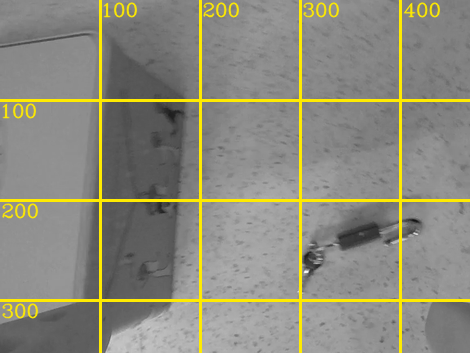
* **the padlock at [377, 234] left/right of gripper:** right
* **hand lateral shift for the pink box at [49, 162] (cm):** 11.8 to the left
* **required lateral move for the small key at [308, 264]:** right
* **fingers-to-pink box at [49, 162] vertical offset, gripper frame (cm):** 1.3 up
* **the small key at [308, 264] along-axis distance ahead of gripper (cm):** 10.2
